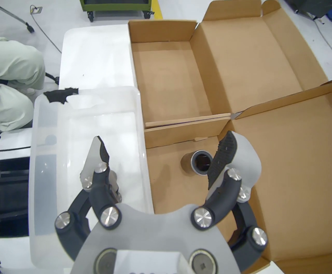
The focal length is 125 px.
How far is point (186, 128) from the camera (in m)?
0.27
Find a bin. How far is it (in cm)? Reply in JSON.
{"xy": [85, 124], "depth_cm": 31.3}
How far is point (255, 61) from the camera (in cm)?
31.0
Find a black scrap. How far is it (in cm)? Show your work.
Pixel: (60, 94)
Opposite edges: (47, 99), (77, 94)
Apparent size = √((77 − 47)² + (99 − 94)²) = 30 px
True size ≈ 6.0 cm
Depth = focal length × true size / apparent size = 125 × 6.0 / 30 = 25.0 cm
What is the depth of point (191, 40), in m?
0.40
